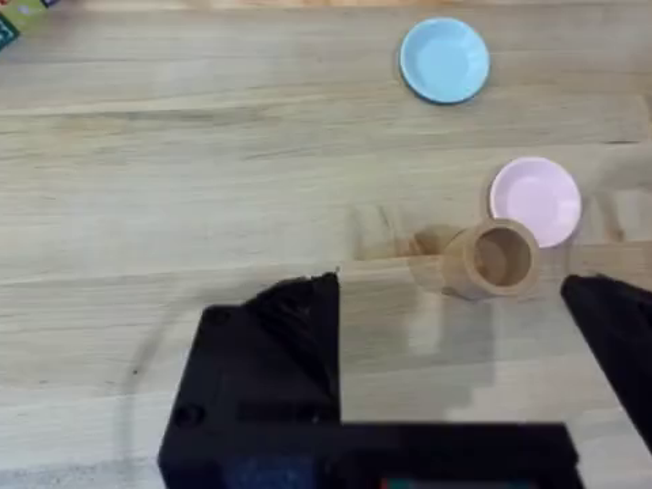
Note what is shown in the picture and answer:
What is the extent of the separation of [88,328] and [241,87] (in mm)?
232

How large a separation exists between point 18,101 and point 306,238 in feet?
0.86

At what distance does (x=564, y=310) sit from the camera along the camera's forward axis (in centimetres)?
41.3

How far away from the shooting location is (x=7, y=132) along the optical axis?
41.2 centimetres

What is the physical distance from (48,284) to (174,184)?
12.5 cm

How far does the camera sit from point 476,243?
0.38 m

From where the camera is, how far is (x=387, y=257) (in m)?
0.41

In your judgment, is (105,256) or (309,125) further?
(309,125)

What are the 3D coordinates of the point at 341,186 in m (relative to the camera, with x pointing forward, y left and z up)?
(0.419, -0.013, 0.049)

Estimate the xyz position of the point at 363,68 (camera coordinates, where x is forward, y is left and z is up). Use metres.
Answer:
(0.438, -0.033, 0.155)

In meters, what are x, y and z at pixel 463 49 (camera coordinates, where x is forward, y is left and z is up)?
(0.439, -0.123, 0.174)

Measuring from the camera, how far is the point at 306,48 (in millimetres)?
438

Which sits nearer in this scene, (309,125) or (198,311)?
(198,311)

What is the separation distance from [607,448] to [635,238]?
0.18 m

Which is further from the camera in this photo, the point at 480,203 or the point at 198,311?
the point at 480,203

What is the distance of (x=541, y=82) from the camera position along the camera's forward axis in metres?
0.44

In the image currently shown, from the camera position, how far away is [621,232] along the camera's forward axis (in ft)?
1.40

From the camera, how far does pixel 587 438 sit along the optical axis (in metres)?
0.40

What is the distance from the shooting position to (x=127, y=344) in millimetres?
390

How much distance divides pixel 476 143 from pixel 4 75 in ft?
1.32

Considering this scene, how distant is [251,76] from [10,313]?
10.67 inches
